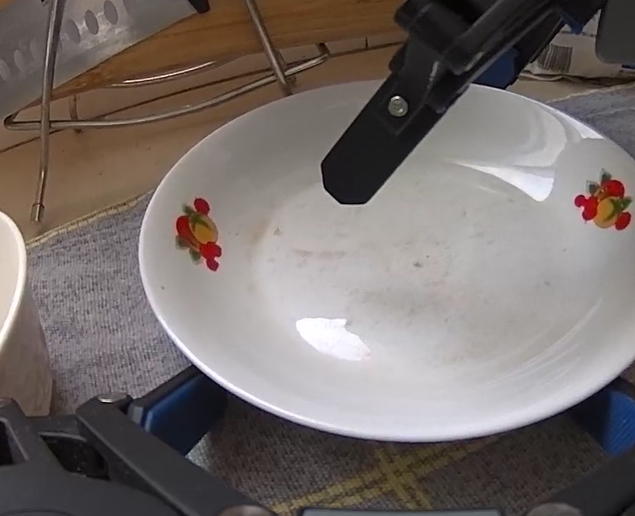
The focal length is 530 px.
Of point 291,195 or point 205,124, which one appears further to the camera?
point 205,124

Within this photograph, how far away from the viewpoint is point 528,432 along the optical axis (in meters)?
0.137

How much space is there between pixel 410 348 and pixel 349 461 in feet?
0.122

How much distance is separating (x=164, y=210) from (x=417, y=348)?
91mm

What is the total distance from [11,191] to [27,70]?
7.1 centimetres

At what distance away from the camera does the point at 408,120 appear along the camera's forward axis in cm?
12.5

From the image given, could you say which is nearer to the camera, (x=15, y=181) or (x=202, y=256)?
(x=202, y=256)

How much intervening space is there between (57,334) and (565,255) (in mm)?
189

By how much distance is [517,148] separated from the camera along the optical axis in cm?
19.4

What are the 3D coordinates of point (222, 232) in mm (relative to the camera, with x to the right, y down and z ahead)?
(-32, -9, 179)

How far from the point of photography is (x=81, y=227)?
0.788ft

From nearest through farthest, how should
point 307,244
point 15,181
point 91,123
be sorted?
point 307,244 → point 15,181 → point 91,123

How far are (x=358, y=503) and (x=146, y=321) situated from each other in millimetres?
104

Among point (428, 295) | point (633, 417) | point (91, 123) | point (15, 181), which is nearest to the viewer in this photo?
point (633, 417)

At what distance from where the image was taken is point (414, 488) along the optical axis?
131 mm

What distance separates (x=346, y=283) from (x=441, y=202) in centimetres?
5.4

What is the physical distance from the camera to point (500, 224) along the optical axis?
18.1 cm

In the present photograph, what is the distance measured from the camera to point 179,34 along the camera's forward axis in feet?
0.893

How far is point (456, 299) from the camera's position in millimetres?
162

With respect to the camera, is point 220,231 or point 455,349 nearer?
point 455,349

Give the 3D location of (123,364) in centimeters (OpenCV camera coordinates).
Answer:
(-6.9, 3.7, 17.6)

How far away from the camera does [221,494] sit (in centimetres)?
6.9

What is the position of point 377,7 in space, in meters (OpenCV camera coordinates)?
(0.032, -0.147, 0.287)
